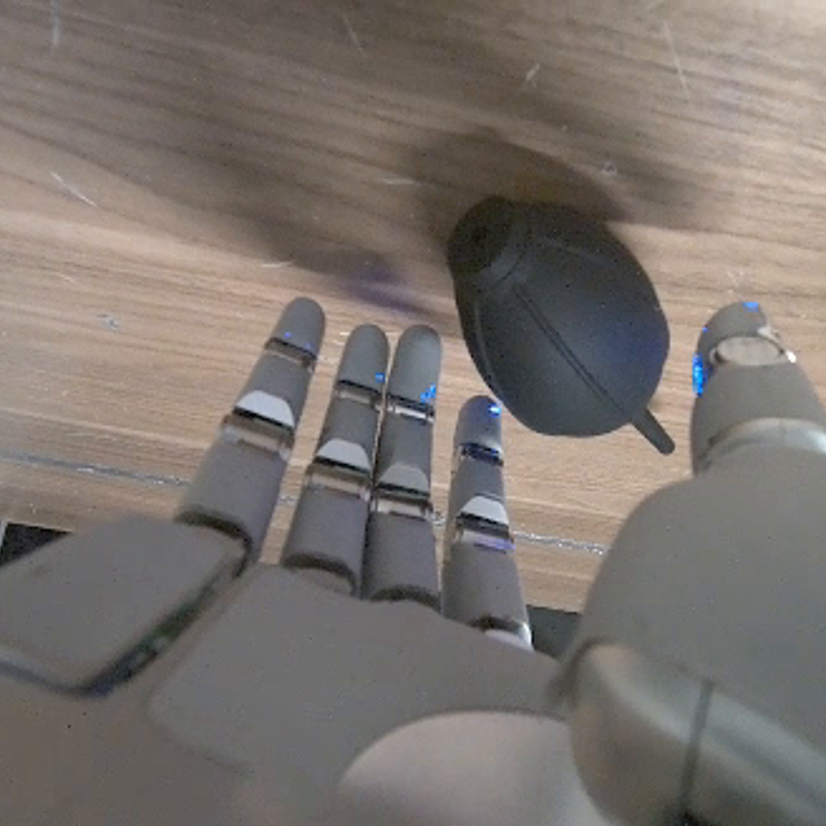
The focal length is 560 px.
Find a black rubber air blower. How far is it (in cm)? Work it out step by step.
Location: (562, 313)
Opposite edges: (462, 330), (666, 321)
Size in the image = √((666 − 462)² + (330 − 321)²) = 204 px
Real size ≈ 5.3 cm
Depth = focal length × real size / size in the image = 560 × 5.3 / 204 = 14.5 cm
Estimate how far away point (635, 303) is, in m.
0.14
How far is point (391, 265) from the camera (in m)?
0.19
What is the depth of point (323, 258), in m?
0.19
